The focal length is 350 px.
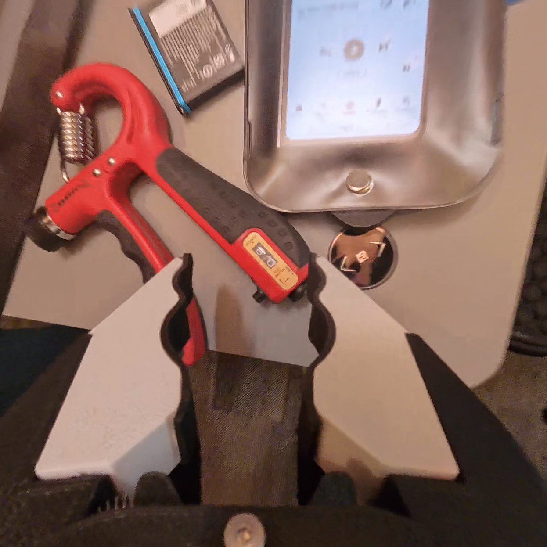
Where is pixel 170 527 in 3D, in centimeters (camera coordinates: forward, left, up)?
(4.7, 1.5, -3.6)

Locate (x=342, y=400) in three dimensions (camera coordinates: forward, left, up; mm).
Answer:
(74, -14, -27)

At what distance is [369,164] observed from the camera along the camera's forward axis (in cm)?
16.8

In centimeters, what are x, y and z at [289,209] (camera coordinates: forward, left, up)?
(17.6, -0.7, 3.1)

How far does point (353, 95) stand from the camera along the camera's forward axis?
0.17 metres

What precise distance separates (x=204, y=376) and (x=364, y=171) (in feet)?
3.77

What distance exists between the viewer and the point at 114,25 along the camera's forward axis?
7.75 inches

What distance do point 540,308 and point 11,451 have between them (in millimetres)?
390

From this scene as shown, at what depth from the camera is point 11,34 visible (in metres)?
0.20

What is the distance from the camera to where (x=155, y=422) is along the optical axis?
0.07 m

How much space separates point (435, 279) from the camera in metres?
0.19

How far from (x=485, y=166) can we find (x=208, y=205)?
0.12 m

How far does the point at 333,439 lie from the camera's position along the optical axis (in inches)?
2.69

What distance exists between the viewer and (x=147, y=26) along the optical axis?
184mm

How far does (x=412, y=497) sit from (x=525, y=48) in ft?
0.68

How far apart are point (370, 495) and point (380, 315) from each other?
0.156ft

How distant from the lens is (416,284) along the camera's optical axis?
0.612 ft
